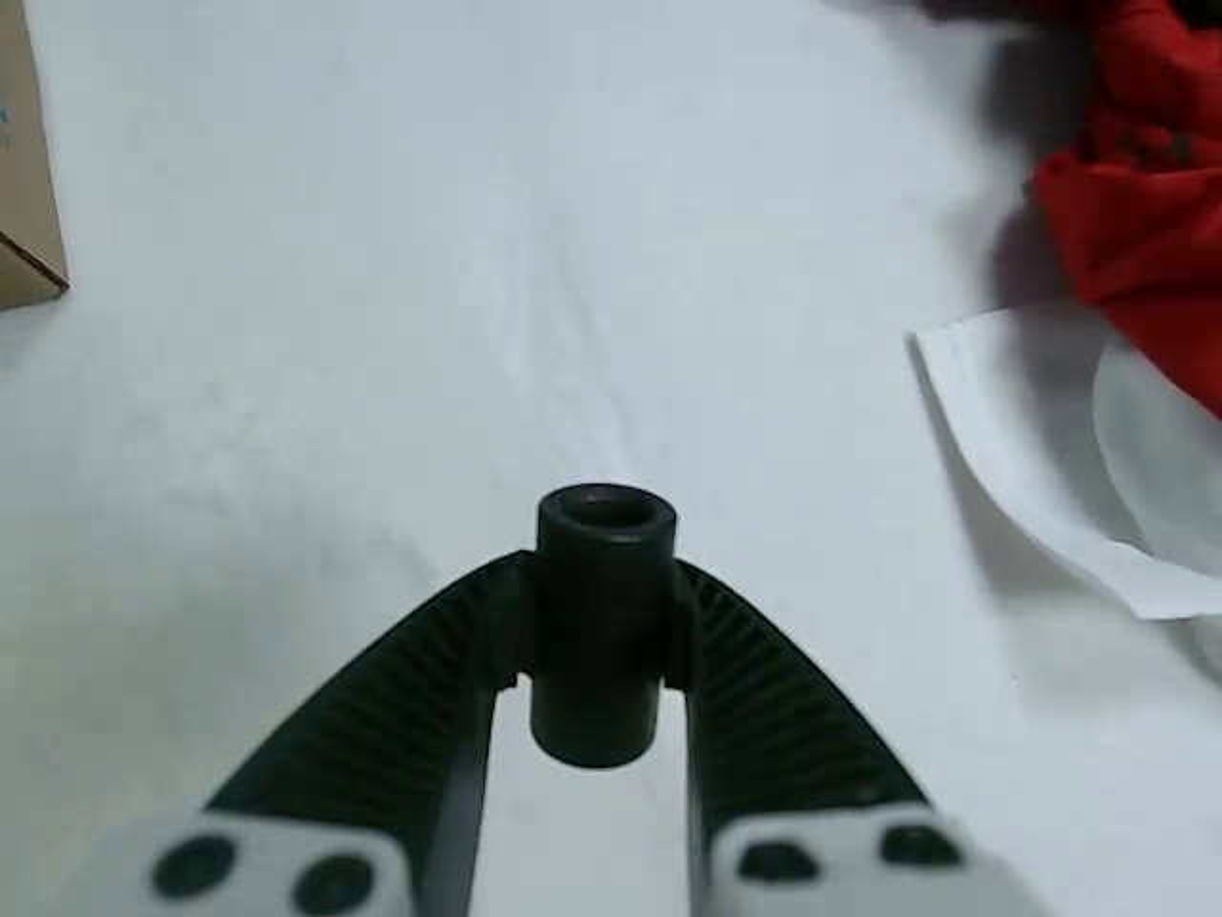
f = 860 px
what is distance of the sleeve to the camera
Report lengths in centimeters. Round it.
13 cm
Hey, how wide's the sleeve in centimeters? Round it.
2 cm
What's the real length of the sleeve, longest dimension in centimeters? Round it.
5 cm
